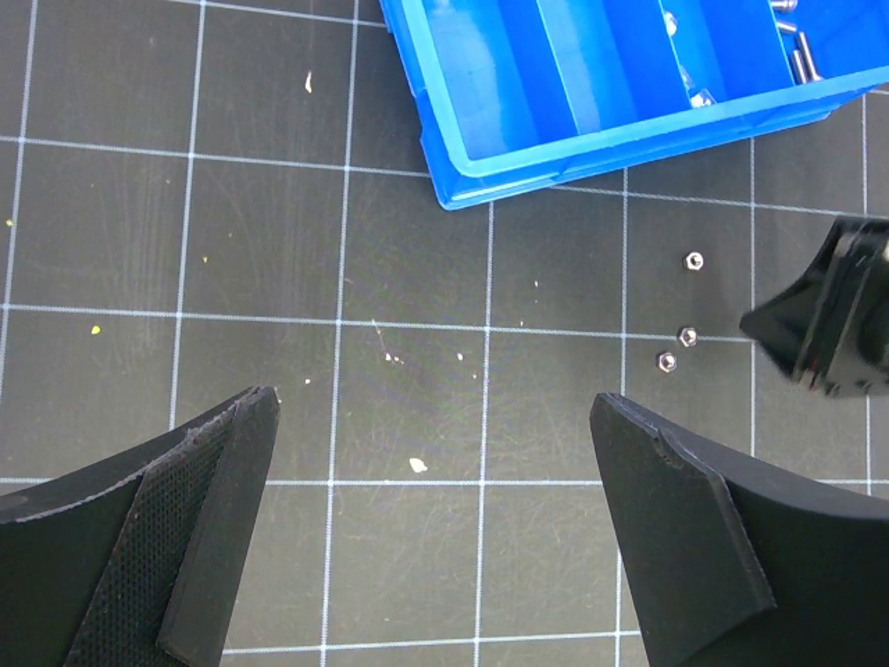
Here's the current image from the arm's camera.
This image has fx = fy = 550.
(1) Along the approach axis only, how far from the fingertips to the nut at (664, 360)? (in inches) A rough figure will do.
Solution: 7 in
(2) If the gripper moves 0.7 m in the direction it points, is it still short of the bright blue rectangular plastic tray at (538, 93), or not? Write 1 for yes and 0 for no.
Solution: 0
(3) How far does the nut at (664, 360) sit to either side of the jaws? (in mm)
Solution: right by 170 mm
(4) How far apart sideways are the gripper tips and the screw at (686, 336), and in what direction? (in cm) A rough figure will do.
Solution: right by 19 cm
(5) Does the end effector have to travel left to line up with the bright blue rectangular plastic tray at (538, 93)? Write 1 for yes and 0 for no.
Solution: 0
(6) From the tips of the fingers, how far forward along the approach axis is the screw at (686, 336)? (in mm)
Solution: 182 mm
